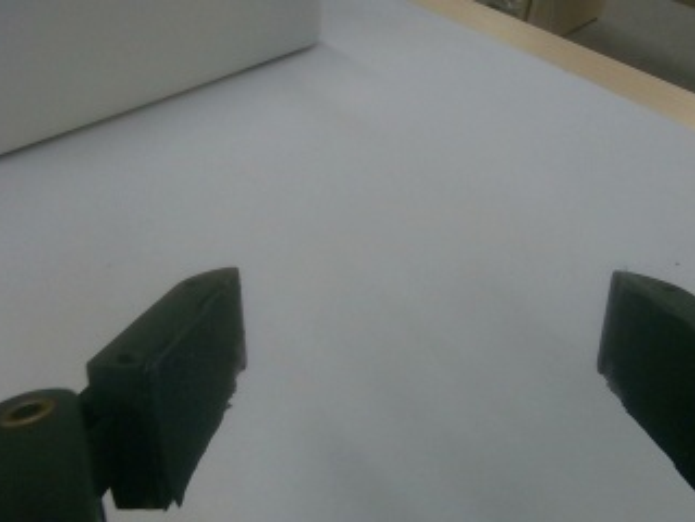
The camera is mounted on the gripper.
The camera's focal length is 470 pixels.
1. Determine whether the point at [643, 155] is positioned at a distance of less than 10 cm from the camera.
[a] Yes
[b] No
[b]
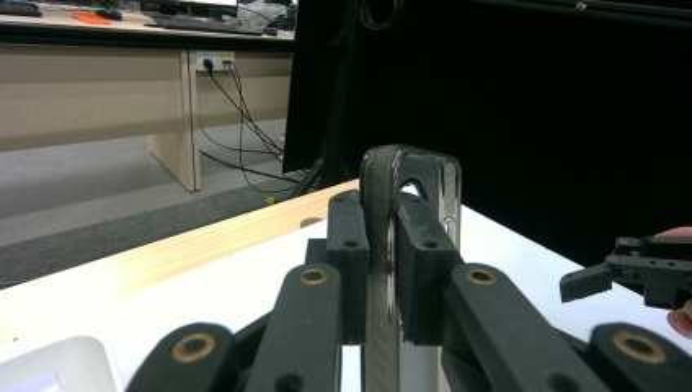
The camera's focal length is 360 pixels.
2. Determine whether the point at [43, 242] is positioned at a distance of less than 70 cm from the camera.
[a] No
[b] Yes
[a]
